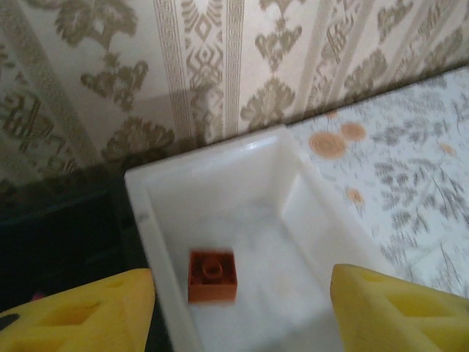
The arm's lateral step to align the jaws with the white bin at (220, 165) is 1.4 cm to the left.
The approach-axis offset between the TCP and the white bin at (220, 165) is 11.7 cm.
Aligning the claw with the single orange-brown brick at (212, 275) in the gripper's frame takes 1.8 cm to the left and 7.0 cm down.
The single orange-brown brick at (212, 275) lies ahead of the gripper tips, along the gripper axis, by 7.2 cm.
